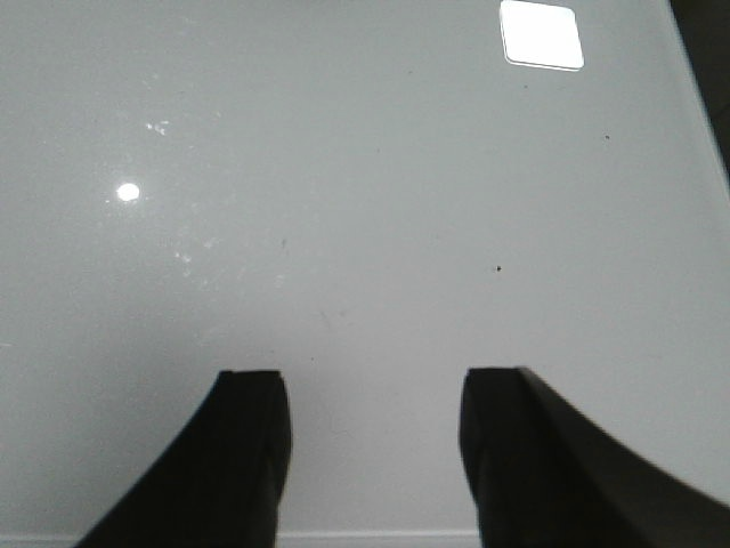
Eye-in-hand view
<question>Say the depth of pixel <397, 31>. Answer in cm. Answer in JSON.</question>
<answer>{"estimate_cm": 47.4}</answer>
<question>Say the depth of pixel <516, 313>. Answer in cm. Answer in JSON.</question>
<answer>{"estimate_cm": 38.0}</answer>
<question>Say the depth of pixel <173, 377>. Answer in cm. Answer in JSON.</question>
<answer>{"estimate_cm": 32.9}</answer>
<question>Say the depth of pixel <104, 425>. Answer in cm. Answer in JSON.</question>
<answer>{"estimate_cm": 31.3}</answer>
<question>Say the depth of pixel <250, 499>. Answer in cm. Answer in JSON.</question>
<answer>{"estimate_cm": 7.9}</answer>
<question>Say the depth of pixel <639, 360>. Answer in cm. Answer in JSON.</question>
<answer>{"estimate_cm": 38.0}</answer>
